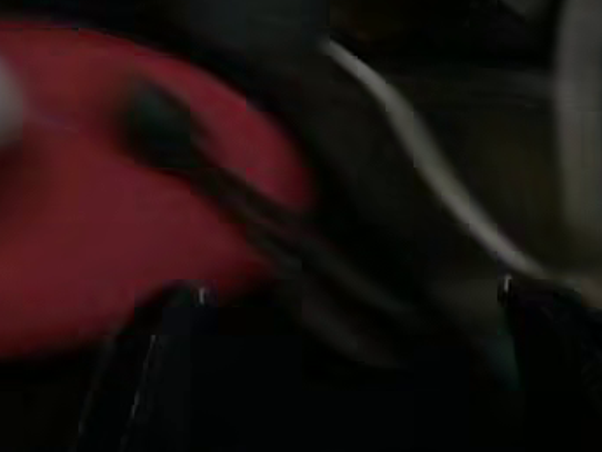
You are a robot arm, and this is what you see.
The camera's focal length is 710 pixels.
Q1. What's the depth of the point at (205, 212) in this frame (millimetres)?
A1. Somewhere near 267 millimetres.

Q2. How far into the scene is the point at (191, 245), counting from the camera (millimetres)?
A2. Roughly 249 millimetres from the viewpoint.

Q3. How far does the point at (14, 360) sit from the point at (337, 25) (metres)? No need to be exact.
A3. Roughly 0.33 metres in a straight line.

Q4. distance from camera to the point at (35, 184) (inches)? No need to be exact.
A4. Maybe 10 inches.

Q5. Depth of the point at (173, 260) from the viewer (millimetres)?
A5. It's roughly 239 millimetres from the lens.

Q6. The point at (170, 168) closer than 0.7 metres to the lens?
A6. yes

